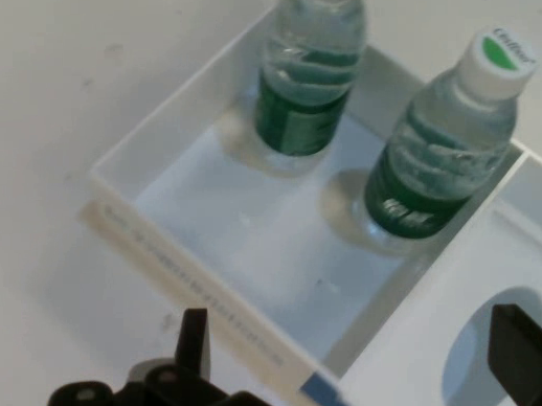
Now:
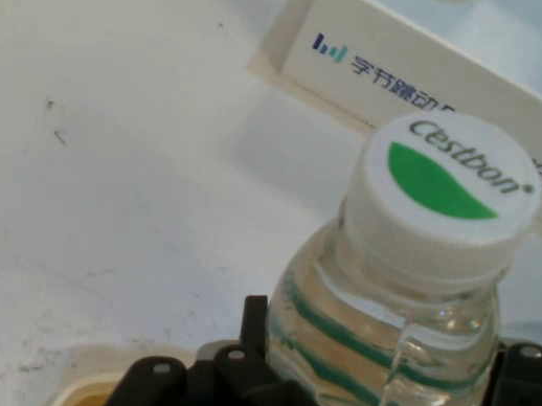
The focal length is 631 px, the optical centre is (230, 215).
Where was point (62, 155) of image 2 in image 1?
out of view
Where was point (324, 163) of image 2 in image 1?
[115, 308]
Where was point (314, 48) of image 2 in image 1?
[110, 215]
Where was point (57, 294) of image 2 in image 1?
out of view
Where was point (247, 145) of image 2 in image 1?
[54, 284]
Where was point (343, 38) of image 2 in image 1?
[119, 214]
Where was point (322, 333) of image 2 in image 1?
out of view
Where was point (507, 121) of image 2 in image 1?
[233, 306]
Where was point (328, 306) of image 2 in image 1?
out of view
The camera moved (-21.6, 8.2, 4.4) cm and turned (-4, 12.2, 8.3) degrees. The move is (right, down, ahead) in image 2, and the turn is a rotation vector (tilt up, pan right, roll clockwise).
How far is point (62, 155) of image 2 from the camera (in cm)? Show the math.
In image 1: out of view, so can't triangulate
Estimated depth ~ 34.1 cm
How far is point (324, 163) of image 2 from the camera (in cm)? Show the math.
In image 1: (115, 308)
Lens distortion: small
Without the rotation = (115, 308) rotated by (4, -12.2, -8.3) degrees = (-17, 294)
Disparity in x = -17 - 324 = -341 px
Pixels from centre = -17 - 230 = -247 px
Depth = (focal length * move right - pixels from centre * move ahead) / disparity = (631 * (-21.6) - (-247) * 4.4) / (-341) = (-13629.6 - (-1086.8)) / (-341) = -12542.8 / (-341) = 36.8 cm
